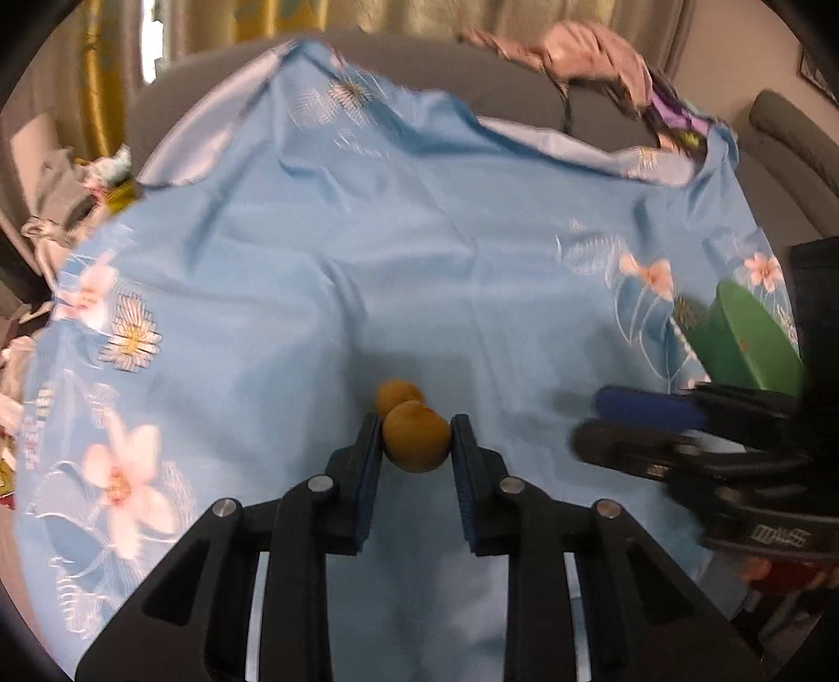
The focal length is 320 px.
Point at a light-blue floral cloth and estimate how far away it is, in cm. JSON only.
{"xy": [336, 233], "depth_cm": 24.9}
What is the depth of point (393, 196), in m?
0.268
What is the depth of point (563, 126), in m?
0.454
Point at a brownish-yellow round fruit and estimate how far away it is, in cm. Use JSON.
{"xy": [418, 436], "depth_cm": 10.6}
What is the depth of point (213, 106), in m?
0.274
